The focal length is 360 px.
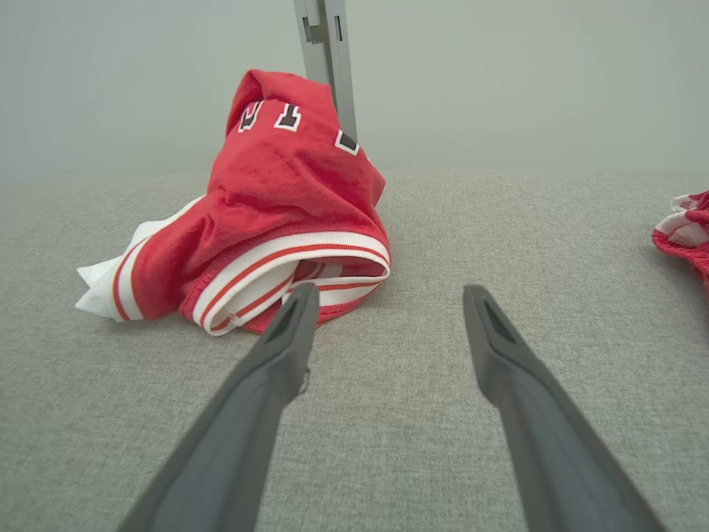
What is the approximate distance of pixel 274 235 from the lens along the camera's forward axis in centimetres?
20.5

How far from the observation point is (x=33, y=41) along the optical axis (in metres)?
0.669

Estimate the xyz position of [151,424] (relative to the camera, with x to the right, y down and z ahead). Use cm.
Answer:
(-10.1, 7.9, 18.6)

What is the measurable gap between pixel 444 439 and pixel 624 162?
70.0cm

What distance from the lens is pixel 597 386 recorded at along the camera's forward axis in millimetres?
174

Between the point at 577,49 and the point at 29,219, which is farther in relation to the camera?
the point at 577,49

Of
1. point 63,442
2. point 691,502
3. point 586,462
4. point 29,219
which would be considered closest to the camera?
point 586,462

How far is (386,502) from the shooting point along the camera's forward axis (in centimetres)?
14.9

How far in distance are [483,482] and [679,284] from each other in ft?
0.623

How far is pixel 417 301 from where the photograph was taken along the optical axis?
0.229 metres

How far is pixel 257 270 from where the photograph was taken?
204mm

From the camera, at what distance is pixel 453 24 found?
556 mm

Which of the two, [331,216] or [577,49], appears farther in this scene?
[577,49]

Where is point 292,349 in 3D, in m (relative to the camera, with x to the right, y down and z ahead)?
(-0.014, 0.019, 0.085)

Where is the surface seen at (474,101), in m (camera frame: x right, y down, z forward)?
(0.208, -0.286, 0.617)

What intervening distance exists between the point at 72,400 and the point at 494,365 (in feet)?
0.748

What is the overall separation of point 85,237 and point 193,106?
459mm

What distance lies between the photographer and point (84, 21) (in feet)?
2.095

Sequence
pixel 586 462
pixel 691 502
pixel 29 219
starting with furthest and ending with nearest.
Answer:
pixel 29 219 > pixel 691 502 > pixel 586 462

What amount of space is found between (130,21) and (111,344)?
658 millimetres

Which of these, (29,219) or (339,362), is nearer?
(339,362)

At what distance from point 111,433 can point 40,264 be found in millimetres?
207

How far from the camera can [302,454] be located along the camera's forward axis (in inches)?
6.57
